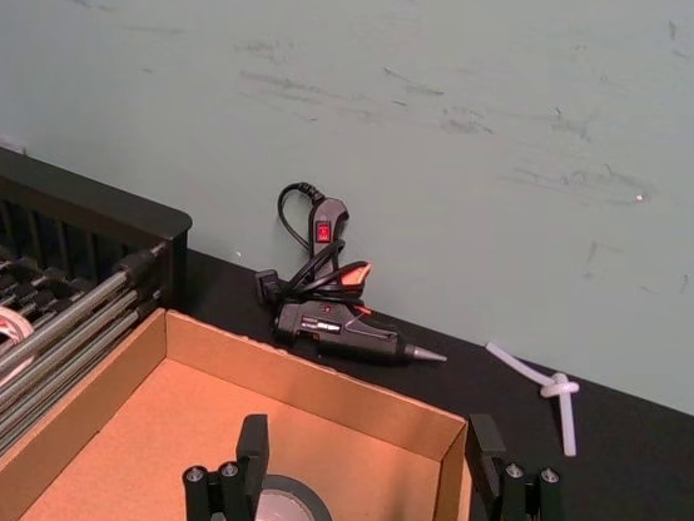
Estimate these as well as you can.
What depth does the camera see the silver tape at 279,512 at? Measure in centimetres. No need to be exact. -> around 23 cm
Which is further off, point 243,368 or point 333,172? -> point 333,172
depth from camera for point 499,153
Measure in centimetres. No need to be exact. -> around 31 cm
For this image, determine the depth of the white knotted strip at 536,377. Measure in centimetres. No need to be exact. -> around 36 cm
